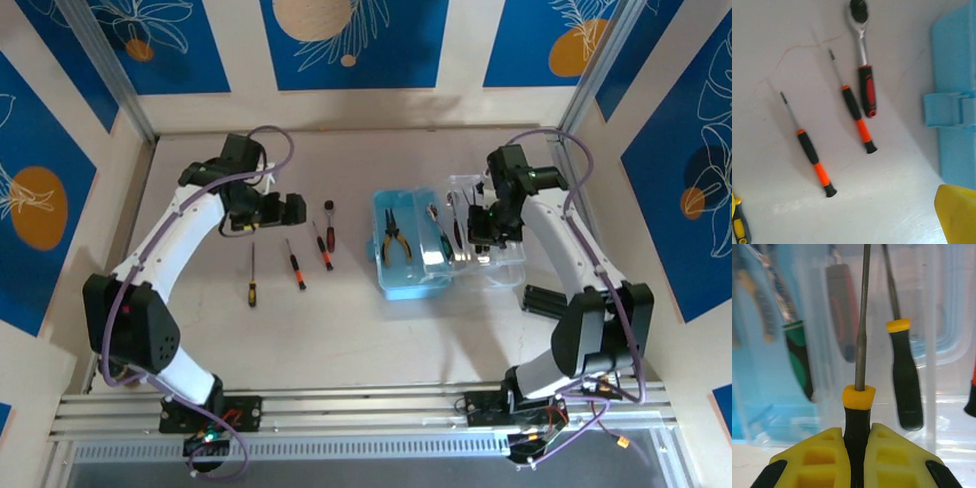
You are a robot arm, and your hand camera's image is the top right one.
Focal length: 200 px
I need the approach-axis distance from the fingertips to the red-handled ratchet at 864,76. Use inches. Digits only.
7.0
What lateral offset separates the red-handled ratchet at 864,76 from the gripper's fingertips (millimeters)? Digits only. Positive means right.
+38
